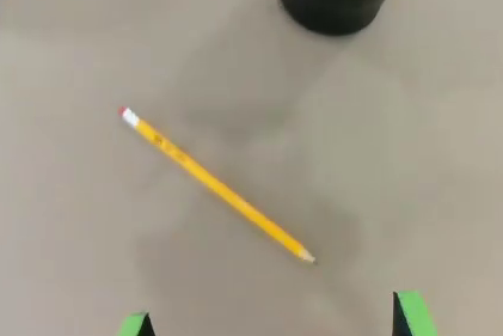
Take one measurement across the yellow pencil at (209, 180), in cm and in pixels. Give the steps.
Actual size ≈ 18.5 cm
Opposite edges: (121, 111), (314, 262)
Apparent size = √((314 − 121)² + (262 − 111)²) = 245 px
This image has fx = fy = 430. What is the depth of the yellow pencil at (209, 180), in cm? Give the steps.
Distance = focal length × actual size / apparent size = 430 × 18.5 / 245 = 32.5 cm
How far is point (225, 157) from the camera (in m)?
0.319
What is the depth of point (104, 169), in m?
0.317
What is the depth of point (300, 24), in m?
0.316
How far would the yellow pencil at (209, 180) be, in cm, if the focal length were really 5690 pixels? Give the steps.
Distance = focal length × actual size / apparent size = 5690 × 18.5 / 245 = 429.7 cm
